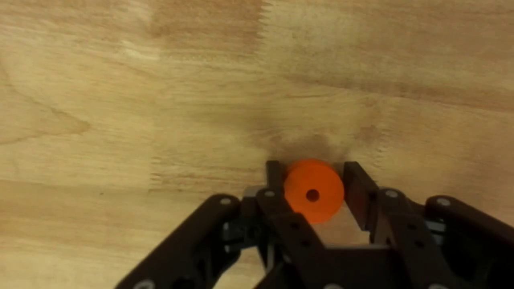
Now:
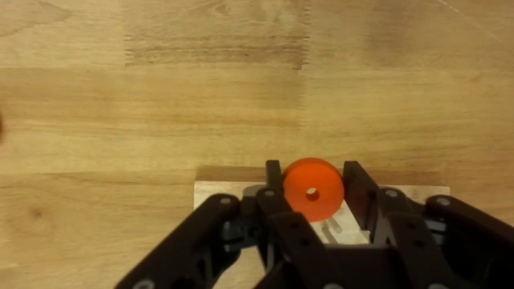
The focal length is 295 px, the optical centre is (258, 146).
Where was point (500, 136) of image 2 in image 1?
out of view
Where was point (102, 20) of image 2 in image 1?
[125, 137]
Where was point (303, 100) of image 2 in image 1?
hidden
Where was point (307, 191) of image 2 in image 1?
moved
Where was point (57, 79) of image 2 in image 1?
[59, 197]
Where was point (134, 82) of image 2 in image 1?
[153, 209]
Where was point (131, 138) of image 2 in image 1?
hidden
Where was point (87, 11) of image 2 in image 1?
[108, 125]
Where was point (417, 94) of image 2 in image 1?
hidden
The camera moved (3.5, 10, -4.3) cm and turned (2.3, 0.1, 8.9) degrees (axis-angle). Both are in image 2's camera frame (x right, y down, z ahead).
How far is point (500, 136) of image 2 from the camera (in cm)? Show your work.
Match in image 1: out of view, so can't triangulate
Depth by eye: about 25.9 cm
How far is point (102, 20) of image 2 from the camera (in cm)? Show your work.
Match in image 1: (125, 137)
Lens distortion: small
With the camera's turn undone = (125, 137) rotated by (-2.3, -0.1, -8.9) degrees = (125, 170)
Disparity in y = 170 - 20 = 150 px
Pixels from centre = 170 - 146 = 24 px
Depth = (focal length * move down - pixels from centre * move ahead) / disparity = (295 * 10 - 24 * (-4.3)) / 150 = (2950 - (-103.2)) / 150 = 3053.2 / 150 = 20.4 cm
